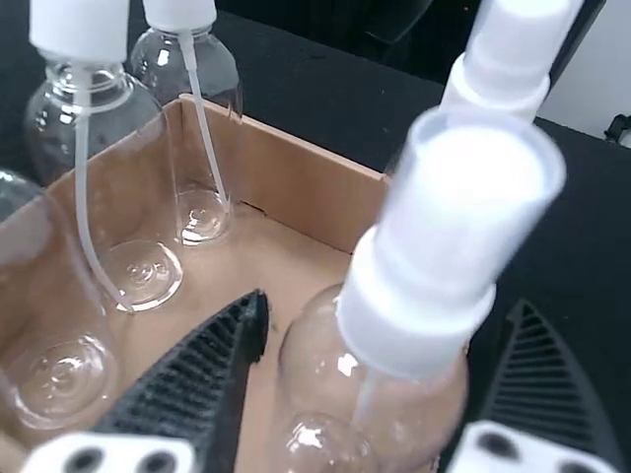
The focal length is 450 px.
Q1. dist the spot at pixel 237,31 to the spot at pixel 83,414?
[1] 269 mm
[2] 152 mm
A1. [1] 269 mm

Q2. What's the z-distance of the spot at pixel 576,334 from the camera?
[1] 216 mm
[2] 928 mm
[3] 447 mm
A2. [1] 216 mm

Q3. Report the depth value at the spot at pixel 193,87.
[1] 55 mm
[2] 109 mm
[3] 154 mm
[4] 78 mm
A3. [3] 154 mm

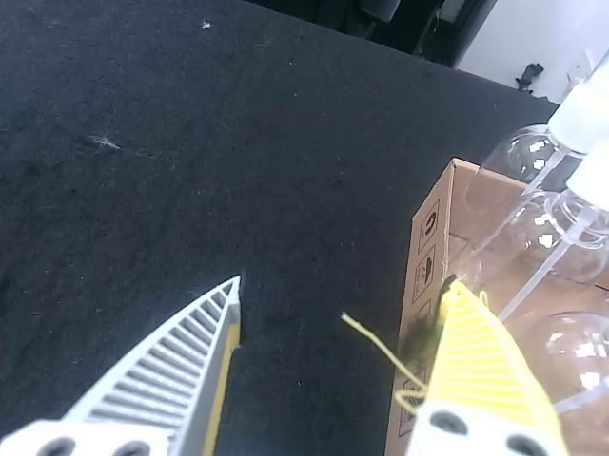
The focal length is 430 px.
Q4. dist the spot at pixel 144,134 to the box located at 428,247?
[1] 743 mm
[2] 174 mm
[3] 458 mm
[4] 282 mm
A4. [2] 174 mm

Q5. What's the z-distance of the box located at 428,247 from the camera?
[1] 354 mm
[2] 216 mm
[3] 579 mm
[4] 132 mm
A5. [2] 216 mm

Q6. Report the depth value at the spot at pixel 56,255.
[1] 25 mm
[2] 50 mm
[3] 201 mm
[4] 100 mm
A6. [3] 201 mm

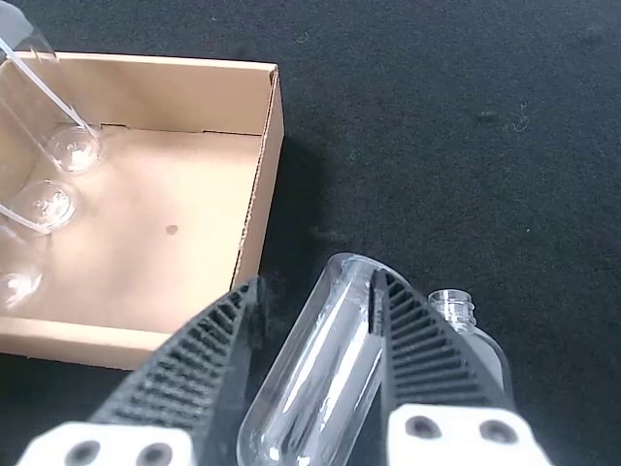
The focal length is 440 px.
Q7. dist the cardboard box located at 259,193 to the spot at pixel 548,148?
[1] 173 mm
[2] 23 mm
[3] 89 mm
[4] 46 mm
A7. [1] 173 mm

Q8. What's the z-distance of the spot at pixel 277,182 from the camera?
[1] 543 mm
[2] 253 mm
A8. [2] 253 mm

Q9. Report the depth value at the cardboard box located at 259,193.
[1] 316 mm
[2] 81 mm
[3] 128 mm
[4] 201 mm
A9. [4] 201 mm

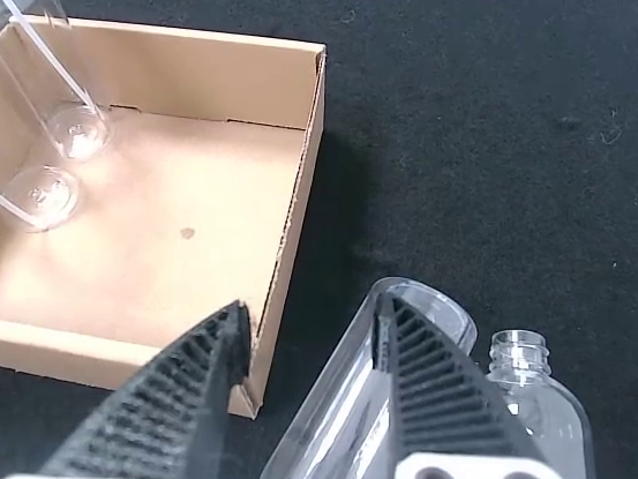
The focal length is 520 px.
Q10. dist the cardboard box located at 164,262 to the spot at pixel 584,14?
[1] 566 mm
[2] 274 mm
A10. [2] 274 mm

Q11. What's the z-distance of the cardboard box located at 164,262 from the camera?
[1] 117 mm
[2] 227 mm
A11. [2] 227 mm

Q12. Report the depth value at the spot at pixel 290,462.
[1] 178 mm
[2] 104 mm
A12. [1] 178 mm

